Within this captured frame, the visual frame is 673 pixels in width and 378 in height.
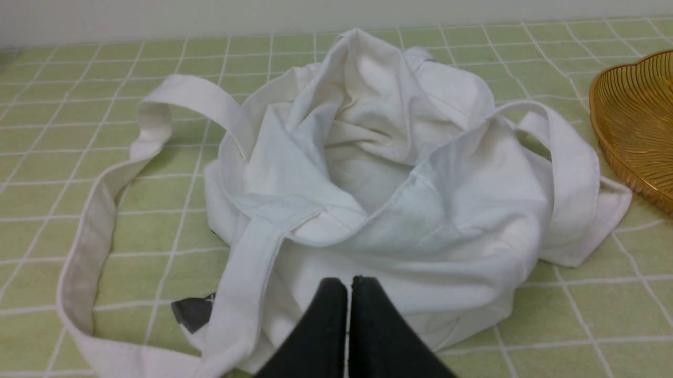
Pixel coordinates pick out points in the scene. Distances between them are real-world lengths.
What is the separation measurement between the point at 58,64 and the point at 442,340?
0.472 meters

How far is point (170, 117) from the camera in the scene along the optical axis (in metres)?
0.365

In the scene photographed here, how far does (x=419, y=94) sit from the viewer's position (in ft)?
1.065

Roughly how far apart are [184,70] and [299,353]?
0.455 meters

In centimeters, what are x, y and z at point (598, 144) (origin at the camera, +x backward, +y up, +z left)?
(-37.0, 4.0, -20.1)

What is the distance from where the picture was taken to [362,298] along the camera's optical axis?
4.00 inches

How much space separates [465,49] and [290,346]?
1.570 ft

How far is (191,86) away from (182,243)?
10.3 centimetres

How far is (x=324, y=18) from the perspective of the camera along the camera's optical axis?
53.5 centimetres

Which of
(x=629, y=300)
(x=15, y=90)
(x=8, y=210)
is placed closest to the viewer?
(x=629, y=300)

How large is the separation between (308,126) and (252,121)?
0.041m

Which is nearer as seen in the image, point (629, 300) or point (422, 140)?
point (629, 300)

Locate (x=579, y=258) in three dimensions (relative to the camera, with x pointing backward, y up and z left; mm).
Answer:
(-296, -40, -149)

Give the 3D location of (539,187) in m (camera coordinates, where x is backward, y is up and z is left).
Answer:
(-0.246, 0.004, -0.103)

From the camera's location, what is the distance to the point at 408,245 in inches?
8.89

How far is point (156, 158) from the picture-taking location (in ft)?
1.237

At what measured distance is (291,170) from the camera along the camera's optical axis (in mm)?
257

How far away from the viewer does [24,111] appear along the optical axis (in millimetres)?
432

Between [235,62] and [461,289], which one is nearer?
[461,289]

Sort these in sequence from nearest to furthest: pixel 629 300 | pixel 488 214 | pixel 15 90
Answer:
pixel 488 214, pixel 629 300, pixel 15 90

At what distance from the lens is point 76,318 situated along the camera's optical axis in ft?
0.856

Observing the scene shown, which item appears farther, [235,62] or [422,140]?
[235,62]

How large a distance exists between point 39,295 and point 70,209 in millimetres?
74
